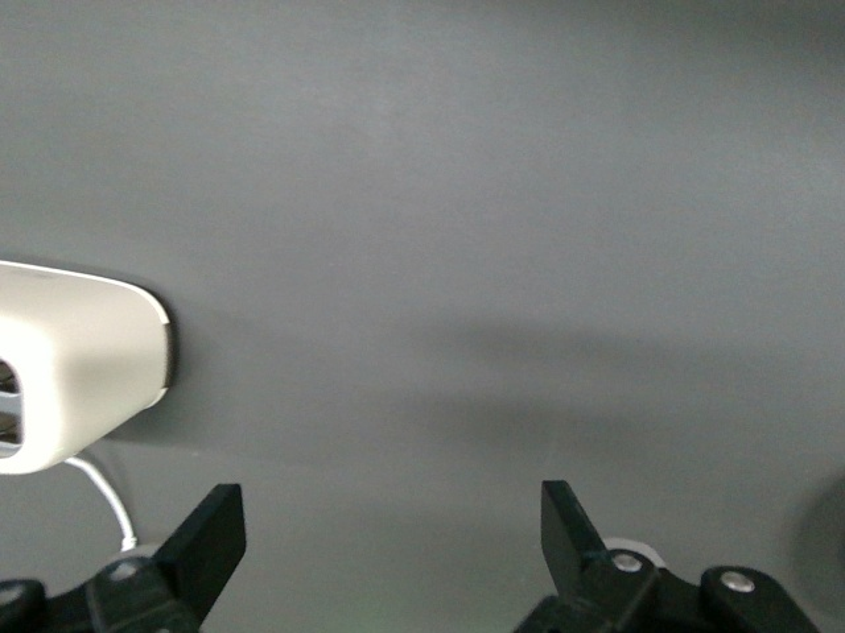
The left/right displacement of the toaster relative to the tool tip is 26.0 centimeters left.
Only counting the approach direction, the toaster is forward of the fingertip plane by 21.7 centimeters.
